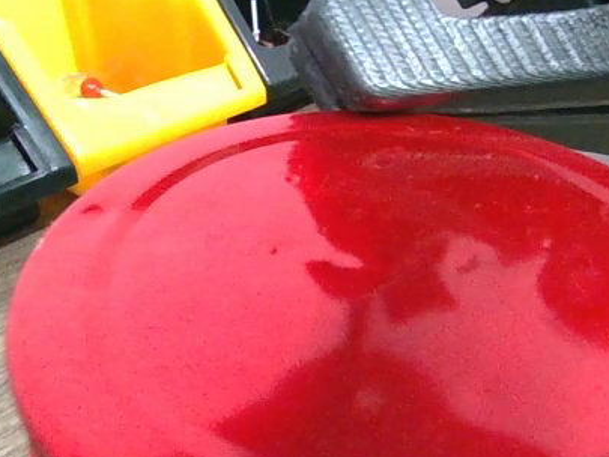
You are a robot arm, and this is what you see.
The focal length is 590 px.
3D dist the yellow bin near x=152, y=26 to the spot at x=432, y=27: 32.9 centimeters.
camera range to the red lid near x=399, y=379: 4.8 centimeters.
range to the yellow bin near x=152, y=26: 37.2 centimeters.
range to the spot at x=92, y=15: 40.8 centimeters.
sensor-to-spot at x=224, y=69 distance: 34.1 centimeters.
